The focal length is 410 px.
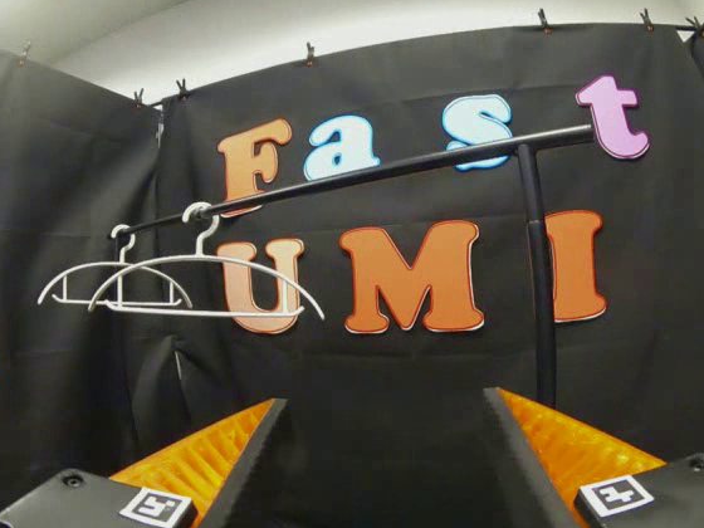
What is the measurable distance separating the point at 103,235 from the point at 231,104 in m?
0.75

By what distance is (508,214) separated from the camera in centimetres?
99.8

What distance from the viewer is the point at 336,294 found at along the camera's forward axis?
1183 mm

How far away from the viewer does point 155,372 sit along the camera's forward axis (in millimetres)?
1315

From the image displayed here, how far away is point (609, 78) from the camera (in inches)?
35.44

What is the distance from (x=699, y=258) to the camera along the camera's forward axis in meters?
0.79

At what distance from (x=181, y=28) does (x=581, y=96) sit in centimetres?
260.1

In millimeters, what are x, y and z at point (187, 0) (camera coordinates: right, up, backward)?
(-1243, 2112, -2166)

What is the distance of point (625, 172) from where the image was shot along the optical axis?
884 mm

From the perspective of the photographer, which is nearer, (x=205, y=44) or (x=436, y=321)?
(x=436, y=321)

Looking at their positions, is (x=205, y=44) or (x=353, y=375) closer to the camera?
(x=353, y=375)

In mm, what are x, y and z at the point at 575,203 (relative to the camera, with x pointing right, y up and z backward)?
(586, 172, -937)

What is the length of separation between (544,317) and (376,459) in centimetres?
96.2

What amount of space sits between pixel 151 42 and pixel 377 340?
281.2 centimetres

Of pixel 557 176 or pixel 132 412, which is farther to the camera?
pixel 132 412

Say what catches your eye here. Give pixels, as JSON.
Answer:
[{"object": "hangers", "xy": [175, 289]}]

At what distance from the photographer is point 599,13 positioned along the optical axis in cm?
138.5

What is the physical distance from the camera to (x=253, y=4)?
1.99m
